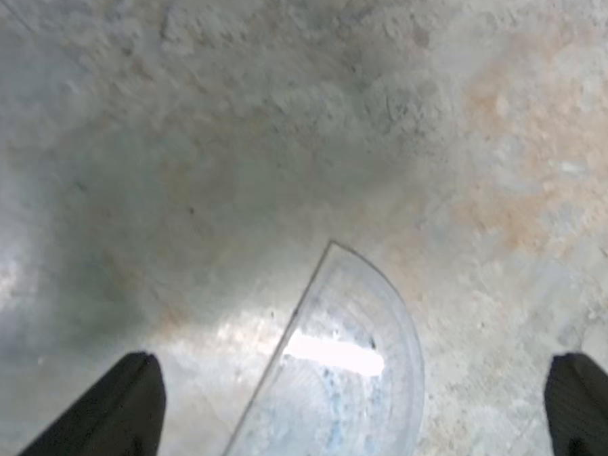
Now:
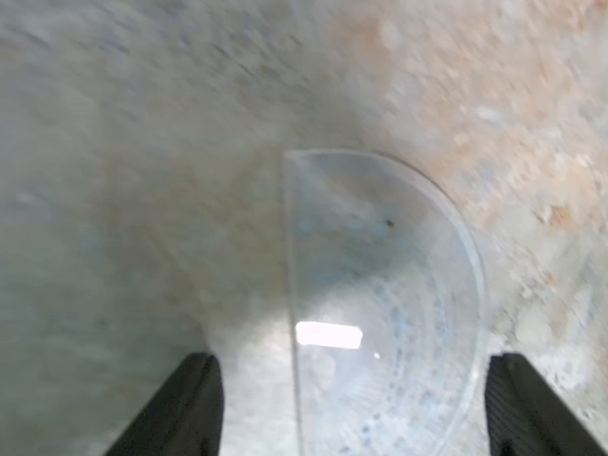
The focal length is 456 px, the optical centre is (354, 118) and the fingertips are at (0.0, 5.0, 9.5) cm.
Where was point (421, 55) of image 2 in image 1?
[523, 122]
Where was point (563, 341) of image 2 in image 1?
out of view
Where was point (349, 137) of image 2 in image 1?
[469, 183]
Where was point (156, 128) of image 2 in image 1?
[343, 171]
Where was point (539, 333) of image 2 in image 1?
[600, 349]
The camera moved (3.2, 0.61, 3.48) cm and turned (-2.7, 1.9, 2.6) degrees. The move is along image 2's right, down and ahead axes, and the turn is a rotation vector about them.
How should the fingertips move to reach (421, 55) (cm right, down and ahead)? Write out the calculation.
In image 1: (523, 122)
Lens distortion: small
Corrected for the turn = (523, 122) rotated by (2.7, -1.9, -2.6) degrees = (506, 93)
Shift in x = 506 - 421 = 85 px
Pixels from centre = 506 - 354 = 152 px
Depth = (focal length * move right - pixels from centre * move ahead) / shift = (456 * 3.2 - 152 * 3.48) / 85 = (1459.2 - 528.96) / 85 = 930.24 / 85 = 10.9 cm
Right of the camera = (x - centre x) * depth / focal length = (421 - 354) * 10.9 / 456 = 1.6 cm
Down from the camera = (y - centre y) * depth / focal length = (55 - 118) * 10.9 / 456 = -1.5 cm
Offset = (right, down, depth) - fingertips = (1.6, -1.5, 10.9) - (0.0, 5.0, 9.5) = (1.6, -6.5, 1.4) cm
Would closing now pinch that exact spot? no
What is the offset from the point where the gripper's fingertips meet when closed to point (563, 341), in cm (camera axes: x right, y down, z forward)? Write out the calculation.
In image 1: out of view, so can't triangulate
Depth ~ 14.7 cm
Right of the camera ~ 6.8 cm
Down from the camera ~ 6.7 cm
Offset = (right, down, depth) - fingertips = (6.8, 6.7, 14.7) - (0.0, 5.0, 9.5) = (6.8, 1.7, 5.2) cm
Would closing now pinch that exact spot? no
